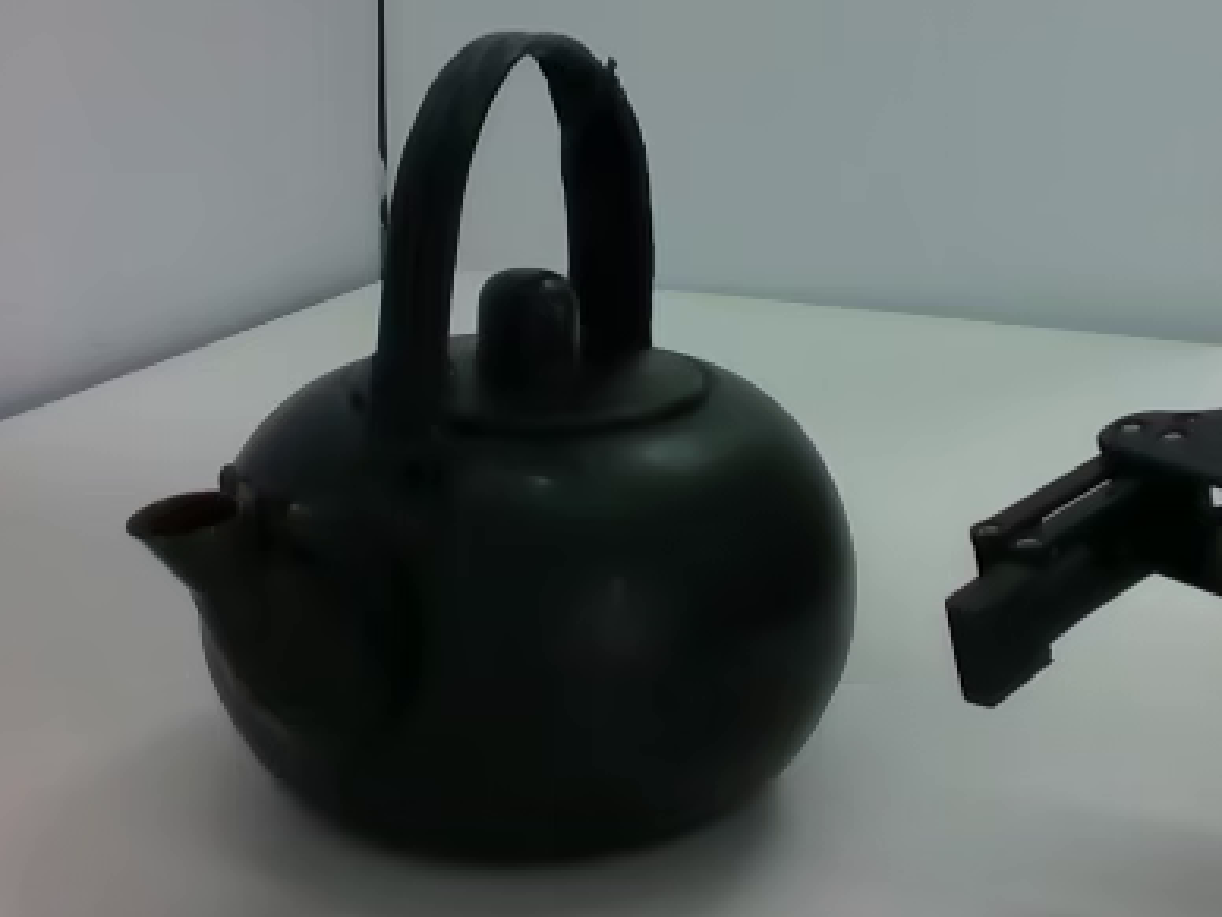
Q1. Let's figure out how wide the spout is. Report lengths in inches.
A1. 0.6

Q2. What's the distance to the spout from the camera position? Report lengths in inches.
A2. 11.7

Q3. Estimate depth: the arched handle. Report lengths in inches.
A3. 16.3

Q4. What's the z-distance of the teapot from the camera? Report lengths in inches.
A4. 13.4

